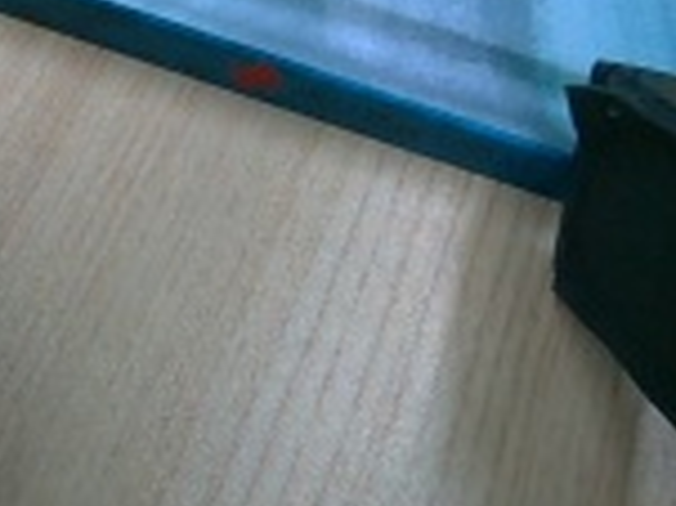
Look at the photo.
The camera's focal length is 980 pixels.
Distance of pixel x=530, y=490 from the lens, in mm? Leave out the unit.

102

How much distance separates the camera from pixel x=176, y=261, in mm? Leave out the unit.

103

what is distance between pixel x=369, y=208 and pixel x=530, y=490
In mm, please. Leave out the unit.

32

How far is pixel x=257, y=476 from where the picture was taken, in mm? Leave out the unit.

98

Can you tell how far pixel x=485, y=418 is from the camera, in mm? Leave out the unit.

104

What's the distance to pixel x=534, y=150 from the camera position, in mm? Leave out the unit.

103

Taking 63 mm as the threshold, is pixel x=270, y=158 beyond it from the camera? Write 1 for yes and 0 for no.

1

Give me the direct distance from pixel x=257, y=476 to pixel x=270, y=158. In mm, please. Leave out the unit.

34

